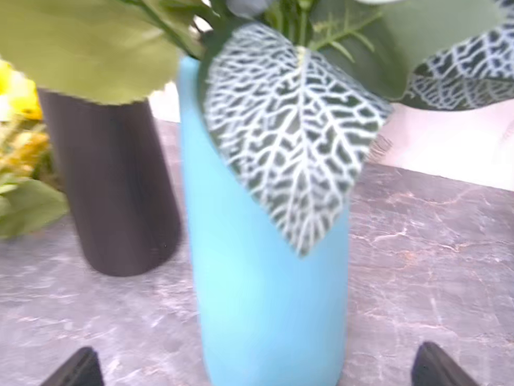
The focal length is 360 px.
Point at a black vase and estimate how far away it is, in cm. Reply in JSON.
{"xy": [104, 140], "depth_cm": 26.0}
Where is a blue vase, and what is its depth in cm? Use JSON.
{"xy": [272, 297], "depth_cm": 17.3}
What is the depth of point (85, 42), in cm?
11.7
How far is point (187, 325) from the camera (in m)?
0.300
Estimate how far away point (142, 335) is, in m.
0.294
